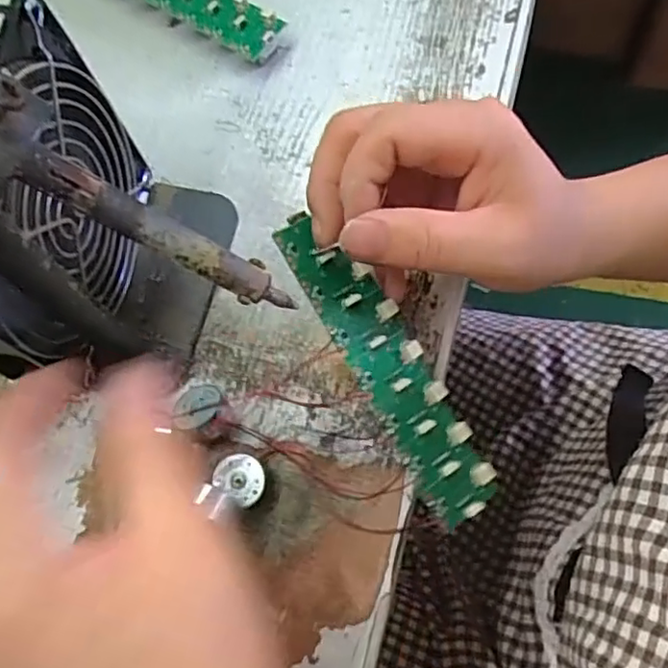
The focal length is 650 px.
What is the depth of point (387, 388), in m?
0.26
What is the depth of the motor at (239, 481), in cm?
28.1
